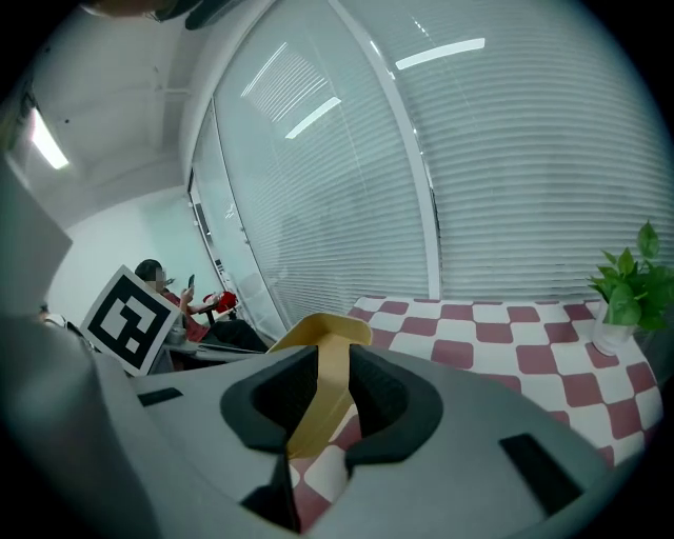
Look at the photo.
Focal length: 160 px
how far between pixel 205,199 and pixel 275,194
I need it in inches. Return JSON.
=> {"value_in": 56.2}
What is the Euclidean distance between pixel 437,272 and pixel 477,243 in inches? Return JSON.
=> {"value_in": 5.2}
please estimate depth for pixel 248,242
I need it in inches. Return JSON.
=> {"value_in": 41.6}
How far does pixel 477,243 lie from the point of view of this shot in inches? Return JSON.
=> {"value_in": 13.0}
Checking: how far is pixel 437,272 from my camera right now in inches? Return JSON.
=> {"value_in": 15.6}
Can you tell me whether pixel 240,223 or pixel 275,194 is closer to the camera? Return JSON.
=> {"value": "pixel 275,194"}
